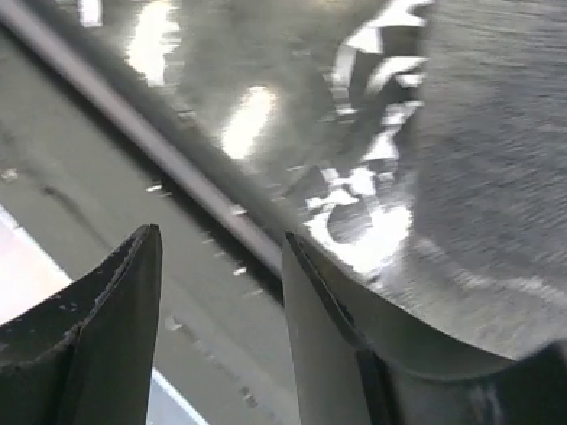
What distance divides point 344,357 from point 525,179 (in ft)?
0.30

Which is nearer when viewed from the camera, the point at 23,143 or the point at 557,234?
the point at 557,234

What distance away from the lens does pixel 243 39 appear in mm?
169

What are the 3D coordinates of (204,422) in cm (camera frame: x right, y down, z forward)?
(-4.3, 11.4, 31.3)

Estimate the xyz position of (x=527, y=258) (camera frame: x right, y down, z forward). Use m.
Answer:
(0.064, 0.012, 0.158)

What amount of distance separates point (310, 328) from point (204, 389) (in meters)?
0.21

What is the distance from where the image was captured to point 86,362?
7.1 centimetres

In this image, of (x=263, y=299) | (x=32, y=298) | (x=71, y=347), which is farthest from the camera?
(x=32, y=298)

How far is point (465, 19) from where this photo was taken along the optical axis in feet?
0.43

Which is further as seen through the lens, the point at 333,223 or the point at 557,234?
the point at 333,223

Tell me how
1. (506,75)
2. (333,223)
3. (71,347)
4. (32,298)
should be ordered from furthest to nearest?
(32,298) → (333,223) → (506,75) → (71,347)

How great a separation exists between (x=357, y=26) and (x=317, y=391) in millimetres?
96

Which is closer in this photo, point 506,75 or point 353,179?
point 506,75

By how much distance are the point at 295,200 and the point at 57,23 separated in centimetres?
12.0

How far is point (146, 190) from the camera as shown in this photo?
0.768ft

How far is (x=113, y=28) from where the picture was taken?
7.73 inches

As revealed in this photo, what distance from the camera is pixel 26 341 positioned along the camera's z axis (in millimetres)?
75

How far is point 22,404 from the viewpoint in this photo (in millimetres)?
49

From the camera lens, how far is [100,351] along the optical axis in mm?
79

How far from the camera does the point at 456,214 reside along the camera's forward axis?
163 mm

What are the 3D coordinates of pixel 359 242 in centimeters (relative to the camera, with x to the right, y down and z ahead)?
(2.4, 0.9, 18.8)

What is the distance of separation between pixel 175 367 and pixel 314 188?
156mm

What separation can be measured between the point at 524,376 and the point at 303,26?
0.440 feet
